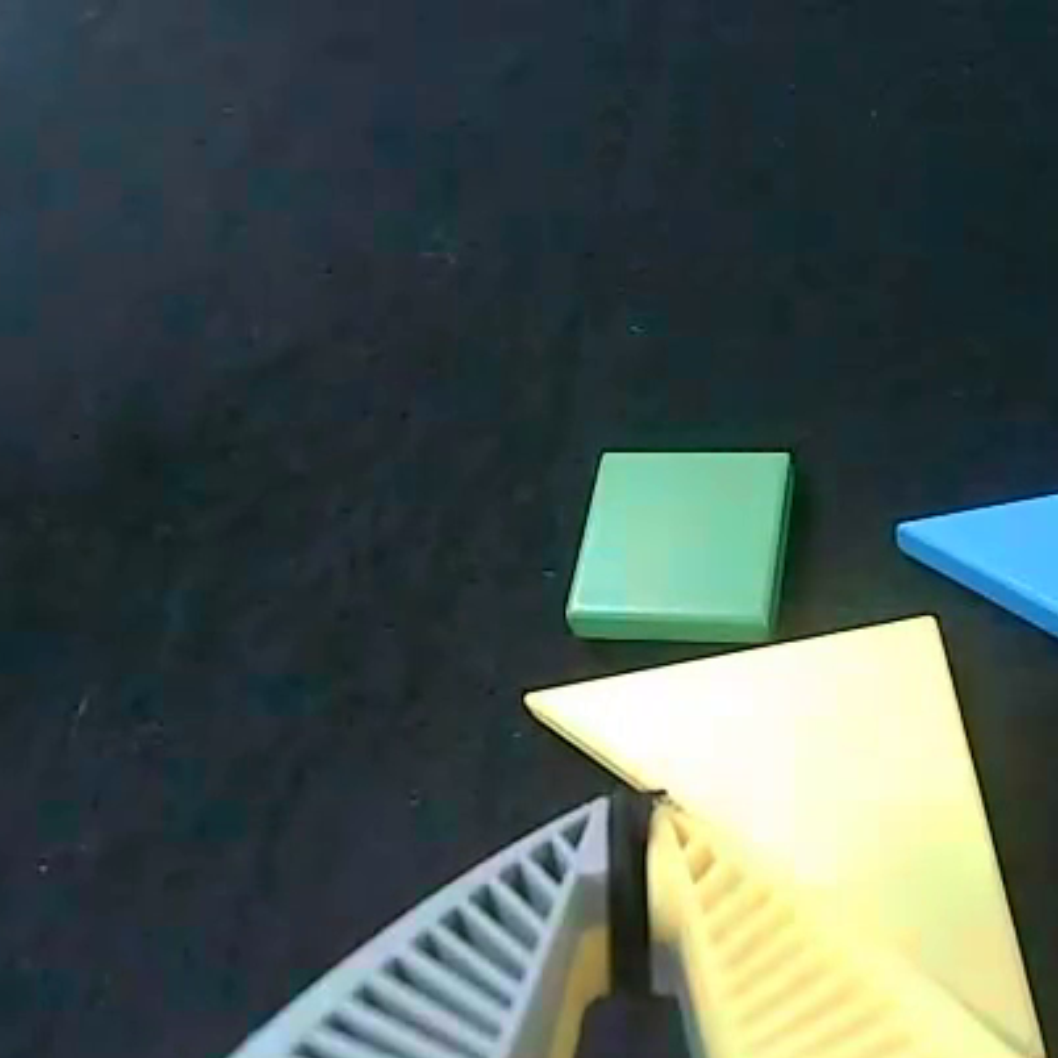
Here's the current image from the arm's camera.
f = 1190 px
The depth at the green square seen at (685, 538) is 7.7in.
Edge to edge, the green square seen at (685, 538) spans 1.3in.
